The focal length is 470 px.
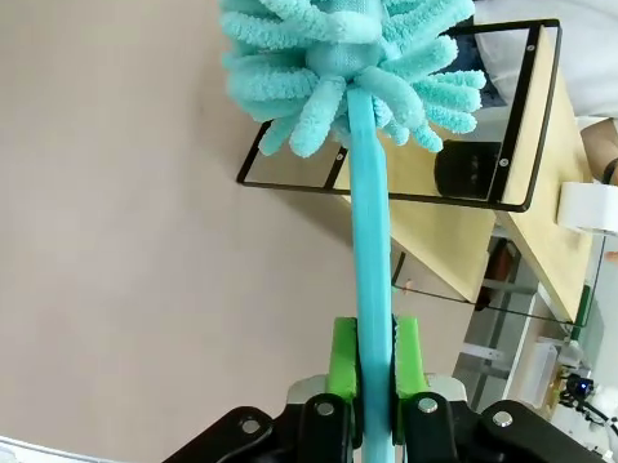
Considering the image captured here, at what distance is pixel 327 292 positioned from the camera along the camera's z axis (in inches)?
28.77

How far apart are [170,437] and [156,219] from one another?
0.282 meters

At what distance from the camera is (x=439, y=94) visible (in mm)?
139

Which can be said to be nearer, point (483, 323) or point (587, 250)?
point (587, 250)

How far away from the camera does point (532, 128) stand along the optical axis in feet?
1.186

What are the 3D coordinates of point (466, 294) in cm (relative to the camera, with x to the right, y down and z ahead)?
(25.5, 10.4, 72.9)

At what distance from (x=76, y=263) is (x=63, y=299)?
0.041 m

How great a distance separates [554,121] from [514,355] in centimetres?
174.2

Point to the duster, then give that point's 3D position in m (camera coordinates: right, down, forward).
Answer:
(339,4), at (0.008, -0.062, 0.117)

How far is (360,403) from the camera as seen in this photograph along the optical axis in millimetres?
121

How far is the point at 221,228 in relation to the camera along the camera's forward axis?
578mm

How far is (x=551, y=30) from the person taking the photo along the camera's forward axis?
1.255 feet

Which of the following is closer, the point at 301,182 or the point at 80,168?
the point at 80,168

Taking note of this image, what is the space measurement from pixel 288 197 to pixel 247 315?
0.563 ft

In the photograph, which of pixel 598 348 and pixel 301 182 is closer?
pixel 301 182

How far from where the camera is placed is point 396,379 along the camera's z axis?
119 mm

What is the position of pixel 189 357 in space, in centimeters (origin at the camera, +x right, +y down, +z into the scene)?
(-15.2, 15.9, 56.3)

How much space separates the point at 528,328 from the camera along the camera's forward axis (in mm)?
1851
